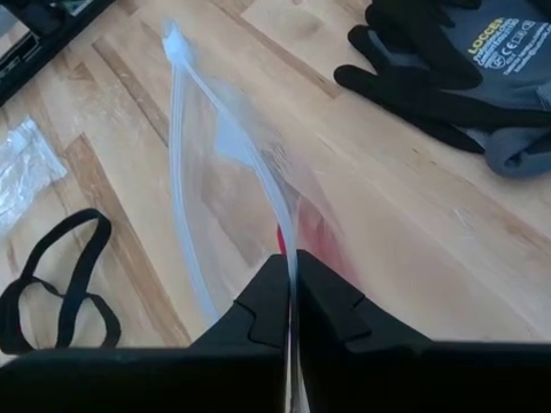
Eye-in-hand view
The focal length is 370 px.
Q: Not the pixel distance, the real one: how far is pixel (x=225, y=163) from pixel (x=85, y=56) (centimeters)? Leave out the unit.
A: 32
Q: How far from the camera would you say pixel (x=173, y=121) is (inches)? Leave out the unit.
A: 15
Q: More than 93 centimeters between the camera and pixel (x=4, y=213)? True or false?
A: False
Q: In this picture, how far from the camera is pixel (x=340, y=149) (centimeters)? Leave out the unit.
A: 30
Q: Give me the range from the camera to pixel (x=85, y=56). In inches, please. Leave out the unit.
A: 19
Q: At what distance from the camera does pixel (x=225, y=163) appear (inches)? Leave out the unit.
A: 13
